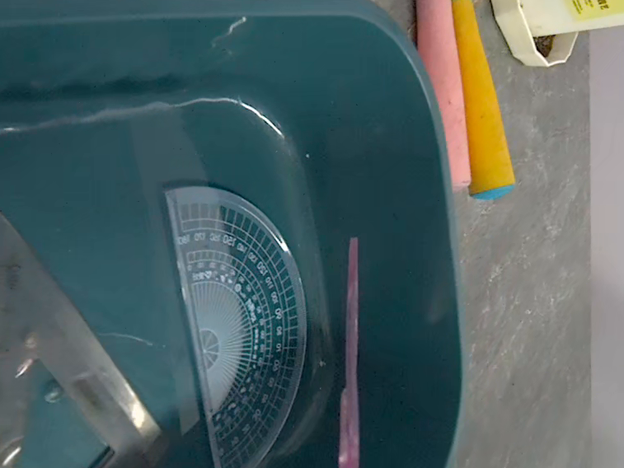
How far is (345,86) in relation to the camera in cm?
18.2

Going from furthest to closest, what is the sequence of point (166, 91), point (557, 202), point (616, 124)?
point (616, 124) → point (557, 202) → point (166, 91)

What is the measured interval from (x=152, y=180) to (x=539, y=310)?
15.02 inches

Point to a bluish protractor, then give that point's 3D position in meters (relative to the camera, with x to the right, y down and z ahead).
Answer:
[246,332], at (-0.023, 0.034, 0.203)

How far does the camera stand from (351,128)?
0.649 feet

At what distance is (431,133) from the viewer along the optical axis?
0.18m

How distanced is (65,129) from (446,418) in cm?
15.7

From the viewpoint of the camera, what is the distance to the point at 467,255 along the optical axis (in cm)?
35.1

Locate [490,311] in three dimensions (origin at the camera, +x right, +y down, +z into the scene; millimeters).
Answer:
(126, 52, 382)

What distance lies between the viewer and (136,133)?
6.62 inches

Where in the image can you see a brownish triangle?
[17, 386]

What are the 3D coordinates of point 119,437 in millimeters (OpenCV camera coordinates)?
(-57, 58, 166)

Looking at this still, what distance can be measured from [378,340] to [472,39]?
165 mm

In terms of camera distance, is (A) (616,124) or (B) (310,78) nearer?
(B) (310,78)

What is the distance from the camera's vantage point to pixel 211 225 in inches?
7.47

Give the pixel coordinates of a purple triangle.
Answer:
[350,386]

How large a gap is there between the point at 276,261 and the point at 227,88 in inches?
2.45

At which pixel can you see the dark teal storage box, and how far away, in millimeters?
(437,299), 202 millimeters

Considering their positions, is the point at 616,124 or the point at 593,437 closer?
the point at 616,124

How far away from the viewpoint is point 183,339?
0.597 feet

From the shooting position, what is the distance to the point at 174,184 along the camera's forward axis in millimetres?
179
